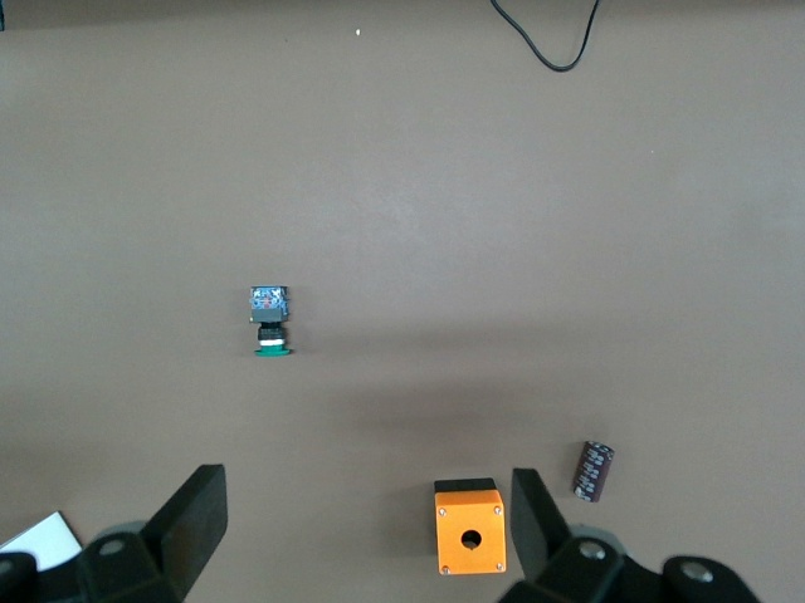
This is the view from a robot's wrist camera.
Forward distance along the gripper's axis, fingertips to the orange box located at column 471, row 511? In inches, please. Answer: 13.0 in.
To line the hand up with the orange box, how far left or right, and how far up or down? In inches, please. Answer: 3.3 in right, 8.0 in down.
